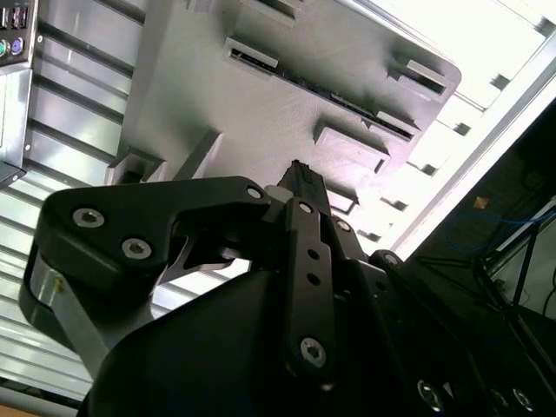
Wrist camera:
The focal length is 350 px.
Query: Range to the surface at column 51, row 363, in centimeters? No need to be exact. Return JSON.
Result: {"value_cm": 45}
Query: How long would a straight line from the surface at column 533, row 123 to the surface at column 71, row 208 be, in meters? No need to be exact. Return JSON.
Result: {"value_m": 0.31}
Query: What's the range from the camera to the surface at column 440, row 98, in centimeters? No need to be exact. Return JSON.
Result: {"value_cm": 22}
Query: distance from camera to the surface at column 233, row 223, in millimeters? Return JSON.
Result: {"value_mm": 112}
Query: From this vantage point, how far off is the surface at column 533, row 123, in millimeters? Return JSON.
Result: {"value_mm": 259}
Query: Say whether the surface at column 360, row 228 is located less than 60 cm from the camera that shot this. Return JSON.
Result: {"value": true}
